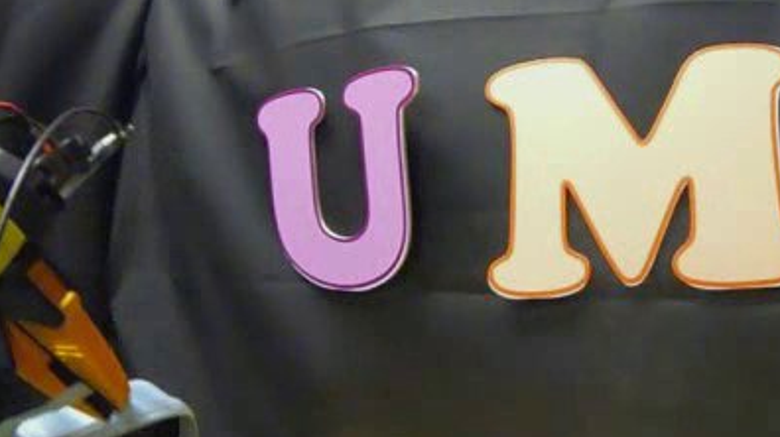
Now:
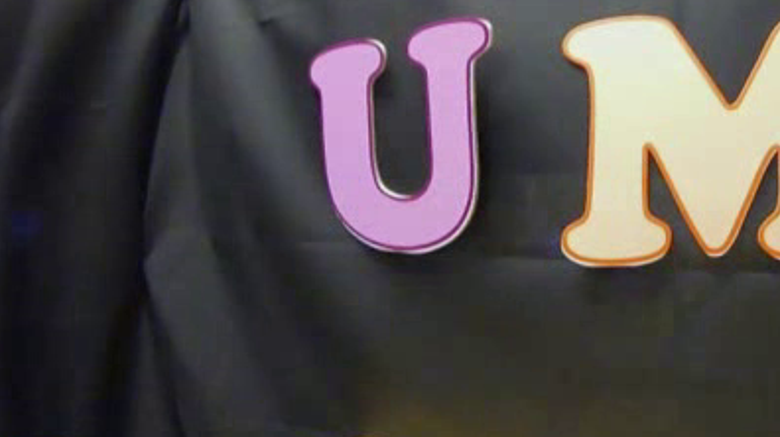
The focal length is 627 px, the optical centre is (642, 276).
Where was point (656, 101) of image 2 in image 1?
[573, 140]
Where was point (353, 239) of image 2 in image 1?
[301, 278]
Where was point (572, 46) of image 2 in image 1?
[494, 89]
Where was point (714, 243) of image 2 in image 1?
[630, 273]
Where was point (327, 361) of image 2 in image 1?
[282, 394]
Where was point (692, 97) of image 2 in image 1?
[606, 134]
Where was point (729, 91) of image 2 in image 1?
[641, 127]
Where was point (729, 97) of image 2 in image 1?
[641, 133]
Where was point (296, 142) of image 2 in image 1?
[247, 186]
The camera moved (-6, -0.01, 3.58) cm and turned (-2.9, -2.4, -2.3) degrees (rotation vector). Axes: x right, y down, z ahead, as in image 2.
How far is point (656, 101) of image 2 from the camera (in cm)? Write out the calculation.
In image 1: (573, 140)
Lens distortion: too large to triangulate
Estimated depth ≈ 67.3 cm
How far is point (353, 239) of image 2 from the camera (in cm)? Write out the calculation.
In image 1: (301, 278)
Lens distortion: too large to triangulate
Estimated depth ≈ 76.2 cm
